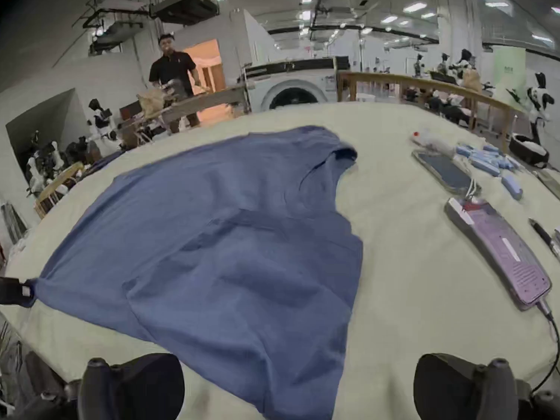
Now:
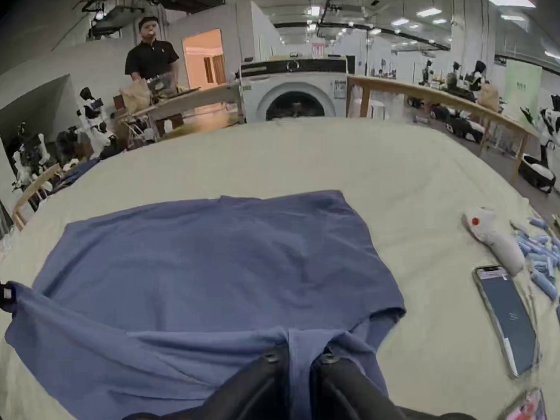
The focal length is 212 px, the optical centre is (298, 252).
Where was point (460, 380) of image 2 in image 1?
[402, 183]
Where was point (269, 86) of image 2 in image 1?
[269, 85]
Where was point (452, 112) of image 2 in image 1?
[444, 101]
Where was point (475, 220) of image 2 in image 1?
[416, 133]
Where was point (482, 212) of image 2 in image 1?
[420, 128]
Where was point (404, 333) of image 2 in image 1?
[359, 166]
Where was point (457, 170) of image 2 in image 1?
[417, 122]
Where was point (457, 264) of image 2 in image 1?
[400, 150]
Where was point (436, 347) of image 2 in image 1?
[381, 171]
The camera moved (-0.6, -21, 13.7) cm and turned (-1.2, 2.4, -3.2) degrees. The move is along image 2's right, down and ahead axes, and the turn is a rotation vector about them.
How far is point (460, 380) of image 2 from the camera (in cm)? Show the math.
In image 1: (402, 183)
Lens distortion: too large to triangulate
Depth ≈ 13.1 cm
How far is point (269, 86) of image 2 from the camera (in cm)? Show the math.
In image 1: (269, 85)
Lens distortion: too large to triangulate
Depth ≈ 92.0 cm
